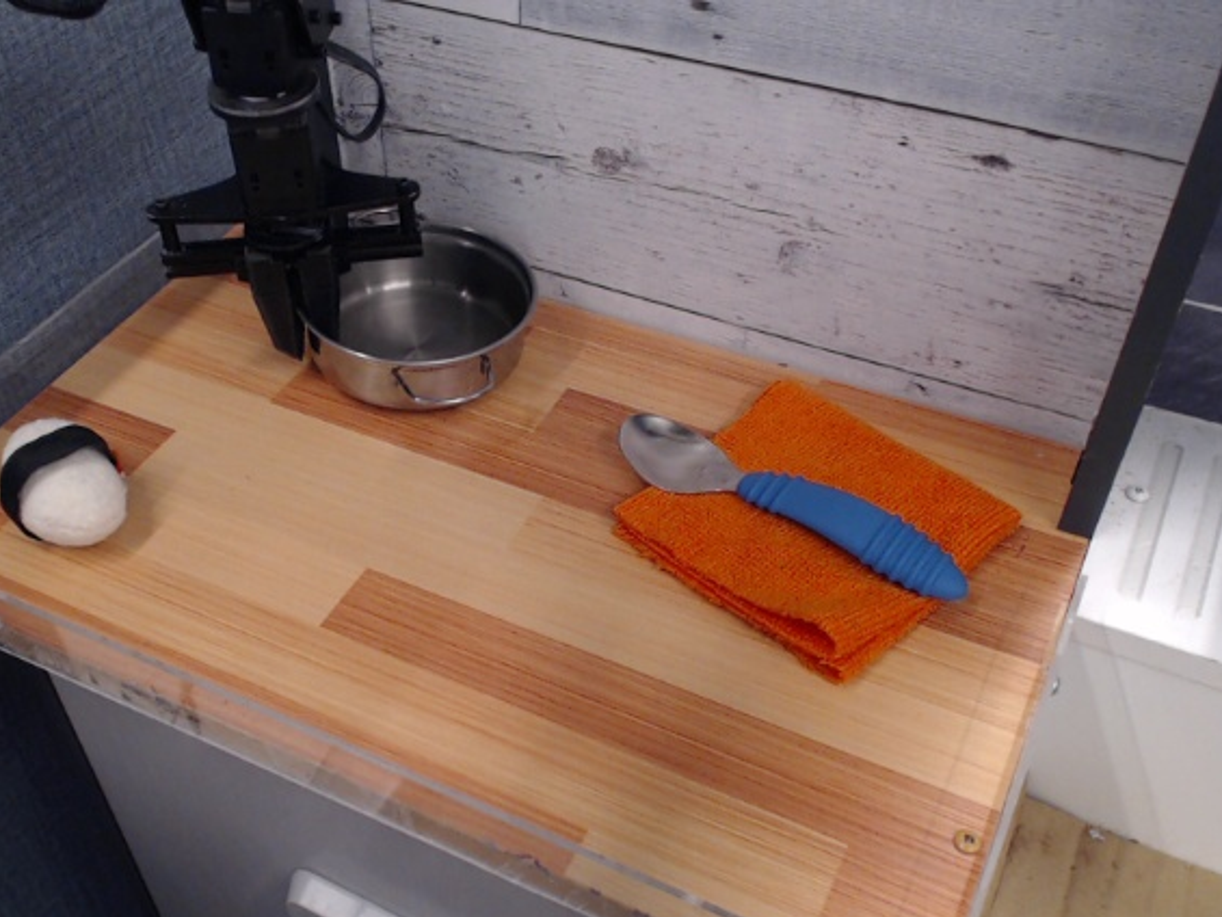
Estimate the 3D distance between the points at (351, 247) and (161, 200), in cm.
7.4
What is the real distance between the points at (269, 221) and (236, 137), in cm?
3.5
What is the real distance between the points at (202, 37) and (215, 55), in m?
0.013
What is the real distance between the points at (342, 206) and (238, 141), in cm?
4.6
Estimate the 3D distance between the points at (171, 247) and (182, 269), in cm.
0.9
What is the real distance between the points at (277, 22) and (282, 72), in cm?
1.8
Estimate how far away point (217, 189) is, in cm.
50.8
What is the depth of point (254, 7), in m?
0.440
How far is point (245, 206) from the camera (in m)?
0.492
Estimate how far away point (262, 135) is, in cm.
47.2
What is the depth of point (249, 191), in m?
0.487
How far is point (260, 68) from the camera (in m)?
0.454
